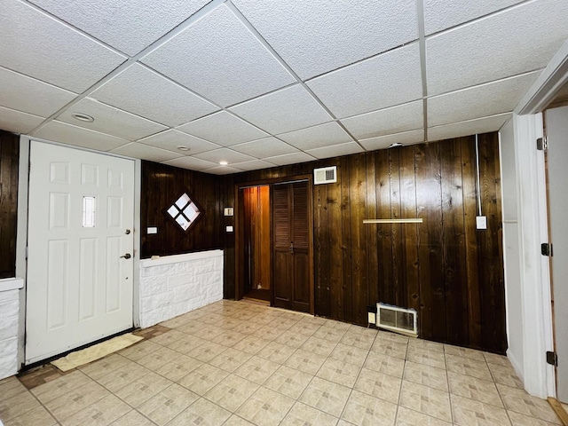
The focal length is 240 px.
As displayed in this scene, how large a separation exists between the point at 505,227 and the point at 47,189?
5.06m

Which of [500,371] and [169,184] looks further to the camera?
[169,184]

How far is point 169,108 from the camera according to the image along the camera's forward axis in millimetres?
1999

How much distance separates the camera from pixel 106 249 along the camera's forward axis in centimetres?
320

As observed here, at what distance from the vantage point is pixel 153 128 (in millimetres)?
2404

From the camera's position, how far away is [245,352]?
9.05 feet

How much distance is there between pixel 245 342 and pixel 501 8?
3505mm

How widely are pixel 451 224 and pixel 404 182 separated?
2.40 ft

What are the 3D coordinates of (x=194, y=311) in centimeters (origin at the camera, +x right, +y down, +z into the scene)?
(-154, 169, 414)

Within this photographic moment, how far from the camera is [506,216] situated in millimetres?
2516

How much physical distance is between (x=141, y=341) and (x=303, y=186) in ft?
10.3

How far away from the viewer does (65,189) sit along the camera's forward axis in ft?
9.36

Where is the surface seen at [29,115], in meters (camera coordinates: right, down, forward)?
(-2.20, -0.84, 2.08)

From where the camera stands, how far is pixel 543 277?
198cm

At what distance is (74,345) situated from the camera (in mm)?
2859

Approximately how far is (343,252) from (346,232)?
1.00 ft

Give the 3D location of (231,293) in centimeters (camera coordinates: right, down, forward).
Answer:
(-103, 157, 469)

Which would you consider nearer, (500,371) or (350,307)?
(500,371)

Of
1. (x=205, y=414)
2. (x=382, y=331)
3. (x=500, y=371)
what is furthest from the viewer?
(x=382, y=331)

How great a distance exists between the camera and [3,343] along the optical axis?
2.36 metres

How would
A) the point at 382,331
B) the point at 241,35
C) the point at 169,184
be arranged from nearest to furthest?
1. the point at 241,35
2. the point at 382,331
3. the point at 169,184

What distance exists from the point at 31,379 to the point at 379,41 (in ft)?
13.3

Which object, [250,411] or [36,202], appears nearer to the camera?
[250,411]
